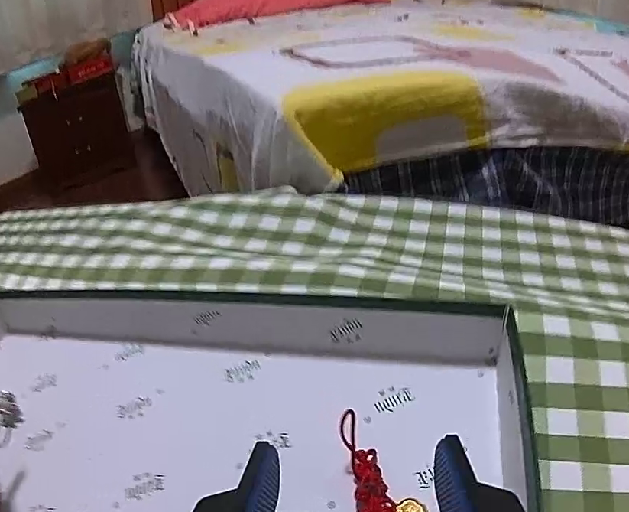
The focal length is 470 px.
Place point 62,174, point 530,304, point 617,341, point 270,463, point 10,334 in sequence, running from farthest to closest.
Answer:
point 62,174, point 10,334, point 530,304, point 617,341, point 270,463

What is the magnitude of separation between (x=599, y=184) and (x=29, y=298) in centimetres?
70.5

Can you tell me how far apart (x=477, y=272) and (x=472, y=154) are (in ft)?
0.723

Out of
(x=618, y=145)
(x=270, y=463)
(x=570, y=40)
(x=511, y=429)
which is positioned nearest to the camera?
(x=270, y=463)

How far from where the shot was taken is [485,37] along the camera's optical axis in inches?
31.27

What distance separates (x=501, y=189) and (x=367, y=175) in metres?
0.164

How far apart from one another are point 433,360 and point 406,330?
0.022 metres

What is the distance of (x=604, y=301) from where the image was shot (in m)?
0.271

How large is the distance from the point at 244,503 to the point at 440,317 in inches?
5.67

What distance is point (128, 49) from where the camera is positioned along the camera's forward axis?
79.79 inches

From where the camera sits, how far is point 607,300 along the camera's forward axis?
27.0cm

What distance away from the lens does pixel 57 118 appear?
1786mm

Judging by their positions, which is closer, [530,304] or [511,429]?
[511,429]

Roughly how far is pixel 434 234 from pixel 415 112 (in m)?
0.157

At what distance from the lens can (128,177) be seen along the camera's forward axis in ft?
6.287

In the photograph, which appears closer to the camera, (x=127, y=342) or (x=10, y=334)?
(x=127, y=342)

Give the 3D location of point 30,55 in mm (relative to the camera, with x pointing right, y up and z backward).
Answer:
(-1359, 1023, -1808)

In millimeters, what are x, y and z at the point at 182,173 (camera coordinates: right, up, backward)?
(-350, 226, -1202)

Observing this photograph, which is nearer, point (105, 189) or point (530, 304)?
point (530, 304)

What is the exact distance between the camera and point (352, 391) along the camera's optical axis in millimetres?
209

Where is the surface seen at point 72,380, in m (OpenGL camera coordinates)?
(-0.141, -0.065, -0.237)

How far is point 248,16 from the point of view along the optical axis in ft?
5.743

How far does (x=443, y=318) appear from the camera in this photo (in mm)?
207
